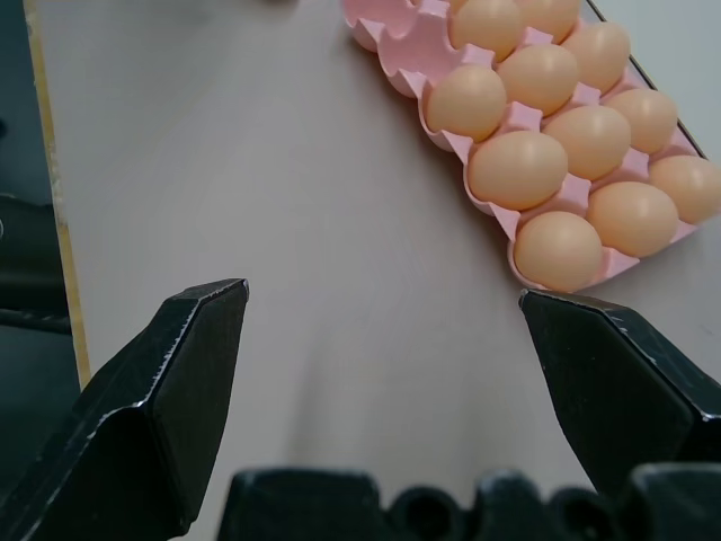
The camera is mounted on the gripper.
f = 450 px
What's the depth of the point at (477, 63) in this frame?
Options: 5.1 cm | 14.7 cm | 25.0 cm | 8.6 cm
25.0 cm
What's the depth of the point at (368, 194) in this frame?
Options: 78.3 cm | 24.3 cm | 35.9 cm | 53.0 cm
24.3 cm
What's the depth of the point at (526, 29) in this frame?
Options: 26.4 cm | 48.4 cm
26.4 cm
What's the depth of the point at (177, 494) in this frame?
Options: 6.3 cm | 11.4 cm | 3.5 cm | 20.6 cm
6.3 cm
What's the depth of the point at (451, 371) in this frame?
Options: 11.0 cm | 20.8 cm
20.8 cm
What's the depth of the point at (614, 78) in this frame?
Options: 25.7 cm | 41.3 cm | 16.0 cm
25.7 cm
